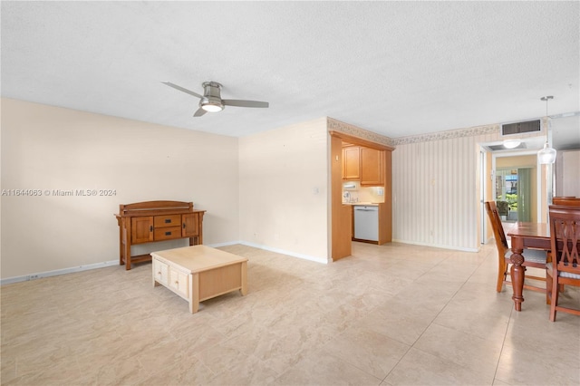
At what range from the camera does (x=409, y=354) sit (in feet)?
6.24

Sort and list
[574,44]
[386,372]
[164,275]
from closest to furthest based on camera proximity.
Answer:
1. [386,372]
2. [574,44]
3. [164,275]

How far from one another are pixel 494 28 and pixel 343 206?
3.16 metres

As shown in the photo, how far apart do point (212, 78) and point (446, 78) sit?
252 cm

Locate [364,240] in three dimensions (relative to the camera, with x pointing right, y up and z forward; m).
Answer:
(1.71, -1.09, 5.91)

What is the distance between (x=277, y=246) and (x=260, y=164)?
1746mm

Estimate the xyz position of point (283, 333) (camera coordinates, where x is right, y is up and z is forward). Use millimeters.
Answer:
(-58, -1195, 2195)

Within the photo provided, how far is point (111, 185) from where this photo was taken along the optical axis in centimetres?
430

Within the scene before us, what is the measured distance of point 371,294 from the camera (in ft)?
9.91

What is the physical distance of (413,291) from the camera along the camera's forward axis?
3.08 m

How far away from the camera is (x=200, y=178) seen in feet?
17.7

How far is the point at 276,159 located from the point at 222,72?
259cm

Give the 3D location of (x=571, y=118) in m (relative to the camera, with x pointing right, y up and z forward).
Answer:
(4.34, 1.15, 3.99)

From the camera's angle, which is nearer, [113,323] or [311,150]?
[113,323]

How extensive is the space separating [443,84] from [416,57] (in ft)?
2.74

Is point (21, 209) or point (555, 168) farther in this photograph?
point (555, 168)

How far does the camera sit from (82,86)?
9.99 feet

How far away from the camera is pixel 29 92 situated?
3.24m

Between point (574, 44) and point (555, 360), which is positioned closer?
point (555, 360)

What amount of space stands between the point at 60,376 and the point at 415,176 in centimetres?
602

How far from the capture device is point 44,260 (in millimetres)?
3686

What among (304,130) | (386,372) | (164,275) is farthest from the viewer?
(304,130)

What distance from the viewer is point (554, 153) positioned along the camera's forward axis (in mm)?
3537
